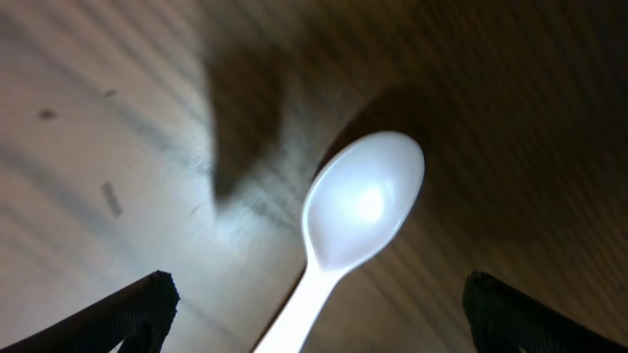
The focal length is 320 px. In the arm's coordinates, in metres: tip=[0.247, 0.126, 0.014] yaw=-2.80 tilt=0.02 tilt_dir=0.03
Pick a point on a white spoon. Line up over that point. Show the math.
White spoon: pixel (360, 197)
Spot straight below the gripper: (315, 248)
Gap right in the image ≈ 0.015 m
Gap up in the image ≈ 0.020 m
Image right, in the arm's axes = (cos(yaw), sin(yaw)) = (cos(-2.80), sin(-2.80)) = (-0.942, -0.335)
Image up, in the arm's axes = (-sin(yaw), cos(yaw)) = (0.335, -0.942)
Move = gap right × image right + gap up × image up = 0.015 × (-0.942, -0.335) + 0.020 × (0.335, -0.942) = (-0.007, -0.024) m
New position = tip + move = (0.247, 0.126) + (-0.007, -0.024) = (0.240, 0.102) m
Length of the move = √((-0.007)² + (-0.024)²) = 0.025 m
Already lined up (within 0.02 m)? 0.025 ≥ 0.02, so no
